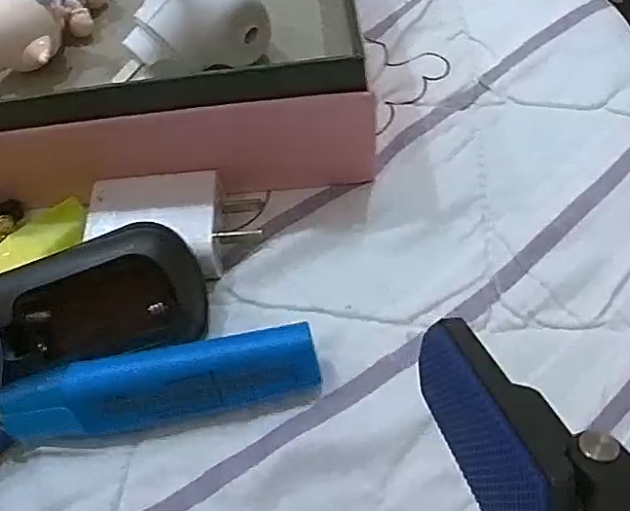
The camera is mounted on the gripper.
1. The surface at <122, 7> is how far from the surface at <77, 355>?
About 19.8 cm
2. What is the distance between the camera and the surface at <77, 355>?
About 18.0 cm
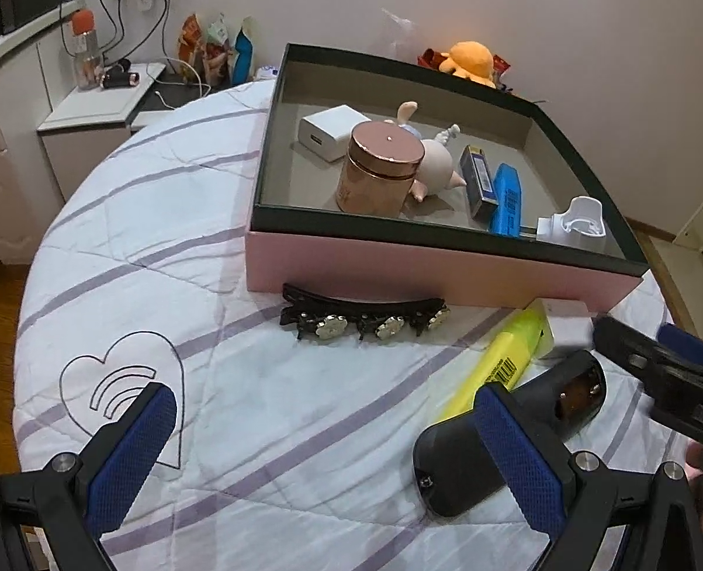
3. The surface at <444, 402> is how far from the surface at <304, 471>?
About 7.9 cm
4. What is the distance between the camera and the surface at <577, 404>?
About 17.2 cm
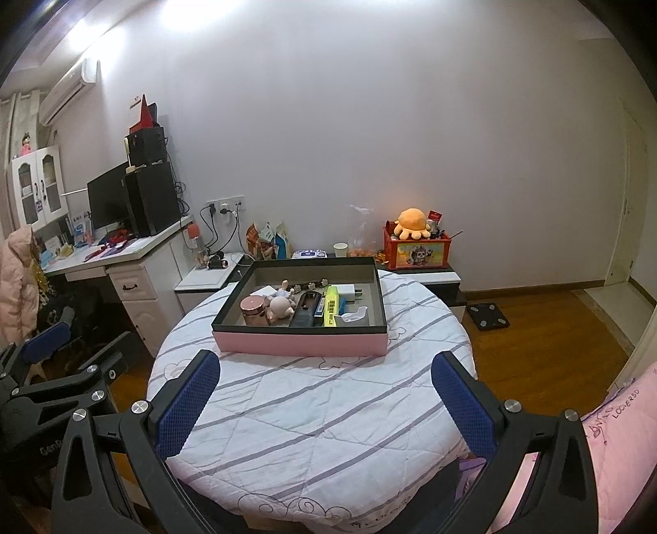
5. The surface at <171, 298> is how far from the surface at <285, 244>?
About 68.5 cm
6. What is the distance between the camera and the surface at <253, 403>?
About 31.4 cm
